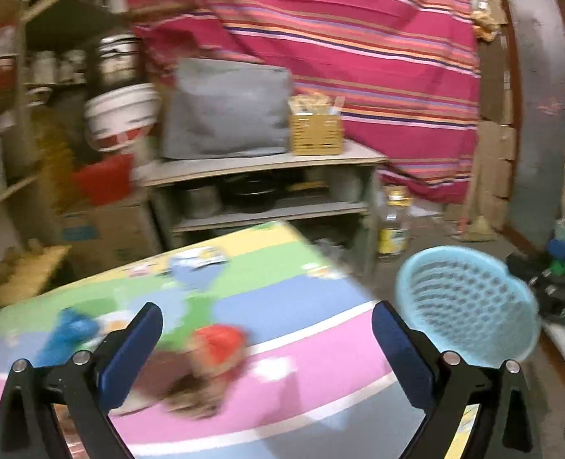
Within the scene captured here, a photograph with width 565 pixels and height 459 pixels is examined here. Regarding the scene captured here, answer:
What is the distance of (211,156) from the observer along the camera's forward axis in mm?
857

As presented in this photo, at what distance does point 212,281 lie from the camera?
1.279ft

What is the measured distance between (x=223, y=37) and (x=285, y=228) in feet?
2.970

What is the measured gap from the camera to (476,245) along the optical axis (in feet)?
3.992

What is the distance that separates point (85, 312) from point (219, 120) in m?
0.675

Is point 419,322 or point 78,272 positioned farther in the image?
point 78,272

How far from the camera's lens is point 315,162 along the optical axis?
0.738 metres

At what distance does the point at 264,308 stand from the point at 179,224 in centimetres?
64.3

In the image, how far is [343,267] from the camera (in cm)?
109.1

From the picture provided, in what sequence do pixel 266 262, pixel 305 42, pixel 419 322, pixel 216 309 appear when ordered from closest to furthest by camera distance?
1. pixel 419 322
2. pixel 216 309
3. pixel 266 262
4. pixel 305 42

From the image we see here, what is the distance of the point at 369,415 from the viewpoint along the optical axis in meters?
0.189

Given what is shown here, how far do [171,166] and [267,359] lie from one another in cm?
78.9

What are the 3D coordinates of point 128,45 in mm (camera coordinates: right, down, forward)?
(-547, -682, 625)

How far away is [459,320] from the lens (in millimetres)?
405

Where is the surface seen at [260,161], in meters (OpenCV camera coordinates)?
(-0.065, -0.207, 0.760)

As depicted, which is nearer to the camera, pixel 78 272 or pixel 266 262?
pixel 266 262

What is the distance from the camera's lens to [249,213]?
0.903 meters

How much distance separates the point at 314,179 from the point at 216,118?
43.8cm

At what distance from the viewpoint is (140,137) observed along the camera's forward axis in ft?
2.665

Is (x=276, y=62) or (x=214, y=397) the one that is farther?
(x=276, y=62)

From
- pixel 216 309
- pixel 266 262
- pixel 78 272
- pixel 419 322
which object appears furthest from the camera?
pixel 78 272

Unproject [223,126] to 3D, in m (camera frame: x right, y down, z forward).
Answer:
(-0.187, -0.337, 0.771)

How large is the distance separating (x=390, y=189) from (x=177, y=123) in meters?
1.042
